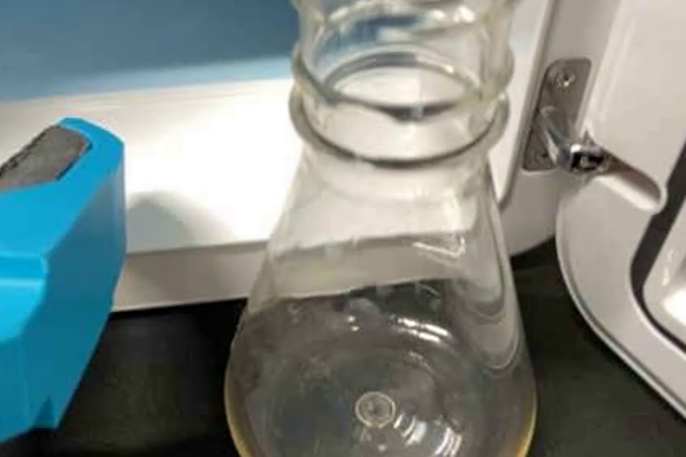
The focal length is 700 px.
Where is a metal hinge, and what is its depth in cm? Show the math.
Position in the image: (557, 146)
Edges: (567, 60), (567, 170)
Size in pixels = 170 - 60 = 110 px
True size ~ 2.9 cm
Depth = focal length * true size / size in pixels = 700 * 2.9 / 110 = 18.5 cm
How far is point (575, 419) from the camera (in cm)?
19.7
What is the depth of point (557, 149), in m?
0.193
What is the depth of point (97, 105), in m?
0.257
